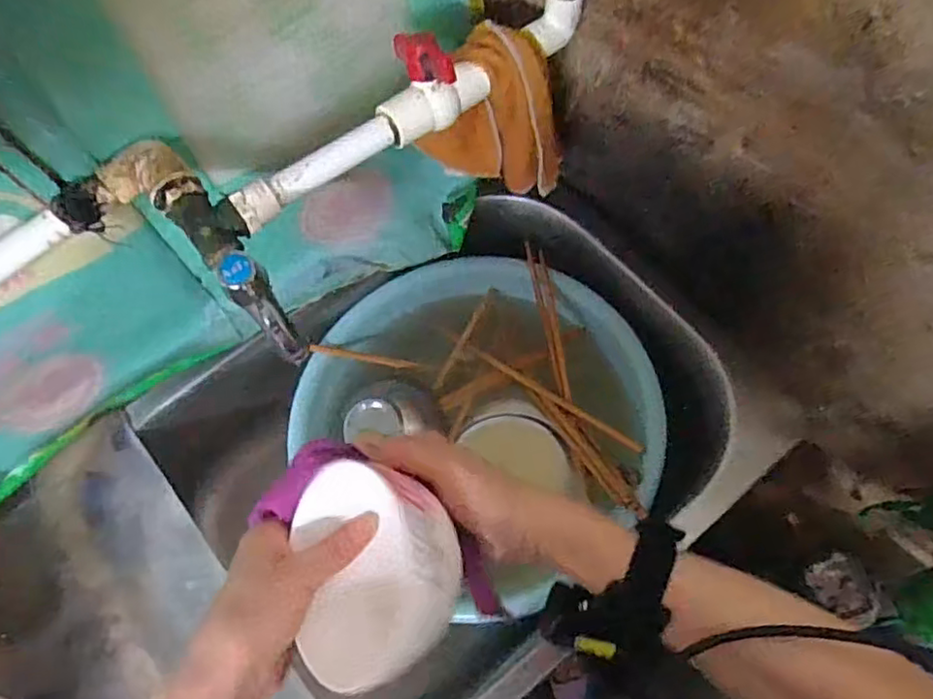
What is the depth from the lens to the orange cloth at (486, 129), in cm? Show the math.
Opposite edges: (526, 31), (471, 177)
True size parallel to the image plane ~ 12.2 cm
Size in pixels = sqrt((526 - 471)**2 + (177 - 31)**2) = 156 px
Focal length ~ 640 px
Depth = focal length * true size / size in pixels = 640 * 12.2 / 156 = 50.1 cm
